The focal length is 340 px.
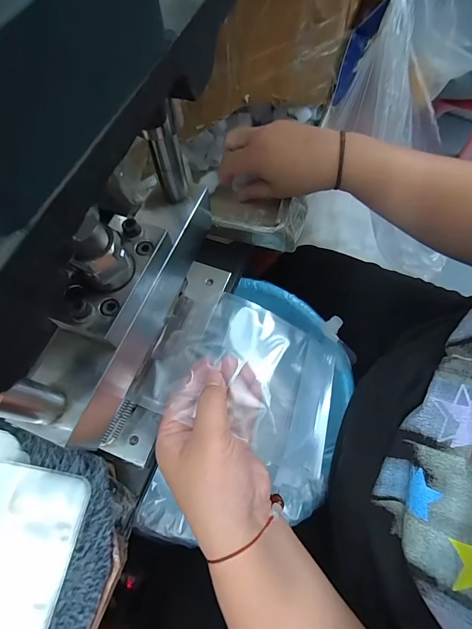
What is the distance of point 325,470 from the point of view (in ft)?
1.534

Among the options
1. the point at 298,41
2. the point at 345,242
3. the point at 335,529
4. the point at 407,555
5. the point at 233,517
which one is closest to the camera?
the point at 233,517

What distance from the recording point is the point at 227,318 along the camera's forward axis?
1.061ft

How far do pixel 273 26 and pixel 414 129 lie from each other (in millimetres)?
258

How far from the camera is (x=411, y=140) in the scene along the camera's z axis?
45.5cm

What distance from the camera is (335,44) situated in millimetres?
369

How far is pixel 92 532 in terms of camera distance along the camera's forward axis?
0.295 meters

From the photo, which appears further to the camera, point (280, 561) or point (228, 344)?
point (228, 344)

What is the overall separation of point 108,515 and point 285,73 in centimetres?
46.7

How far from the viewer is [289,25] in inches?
12.50

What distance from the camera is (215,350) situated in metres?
0.309

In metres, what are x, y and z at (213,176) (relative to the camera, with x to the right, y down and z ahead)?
(-0.028, -0.171, 0.415)

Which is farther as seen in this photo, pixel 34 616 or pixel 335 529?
pixel 335 529

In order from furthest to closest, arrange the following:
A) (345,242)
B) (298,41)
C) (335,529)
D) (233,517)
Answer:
(345,242) → (335,529) → (298,41) → (233,517)

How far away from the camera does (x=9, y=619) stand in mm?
277

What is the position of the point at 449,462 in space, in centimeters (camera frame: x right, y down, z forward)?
(17.7, 12.3, 28.1)

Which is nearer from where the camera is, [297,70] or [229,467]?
[229,467]

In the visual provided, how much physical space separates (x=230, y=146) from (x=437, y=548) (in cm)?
42.9

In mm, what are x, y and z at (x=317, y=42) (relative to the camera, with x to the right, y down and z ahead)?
(86, -286, 347)

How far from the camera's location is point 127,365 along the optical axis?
0.290 metres

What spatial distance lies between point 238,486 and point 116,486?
0.452ft

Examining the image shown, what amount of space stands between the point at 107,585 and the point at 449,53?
2.261 feet

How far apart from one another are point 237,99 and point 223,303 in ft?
0.736
